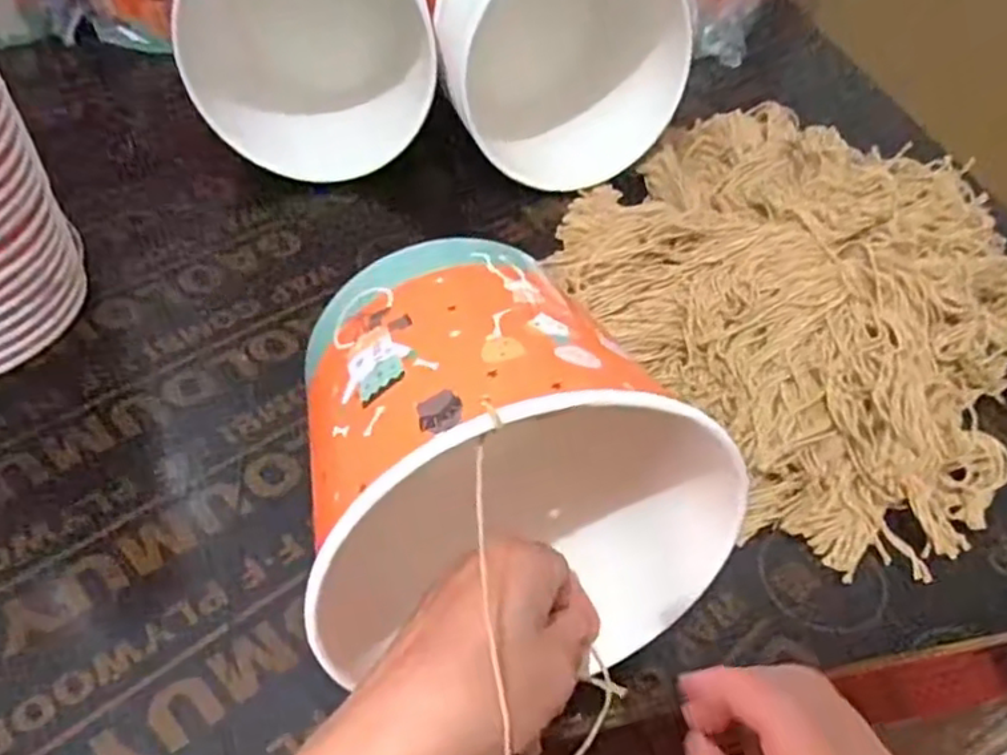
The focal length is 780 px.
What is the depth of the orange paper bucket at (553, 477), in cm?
31.9
